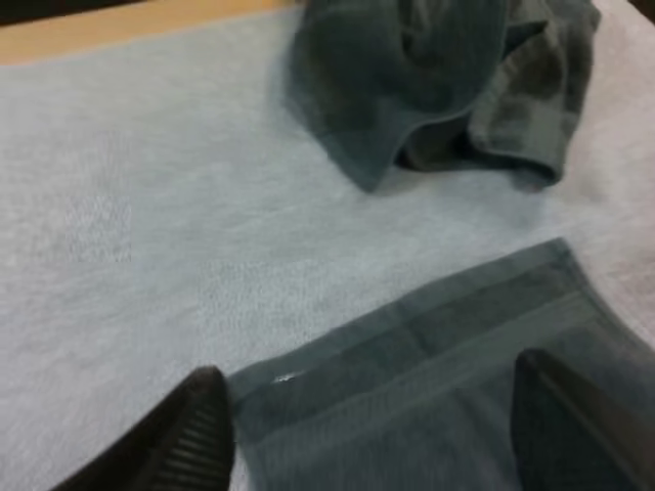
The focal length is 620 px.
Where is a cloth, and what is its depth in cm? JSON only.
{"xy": [426, 84], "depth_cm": 47.1}
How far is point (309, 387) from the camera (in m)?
0.365
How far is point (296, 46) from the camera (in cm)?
52.6
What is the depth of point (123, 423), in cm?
33.9
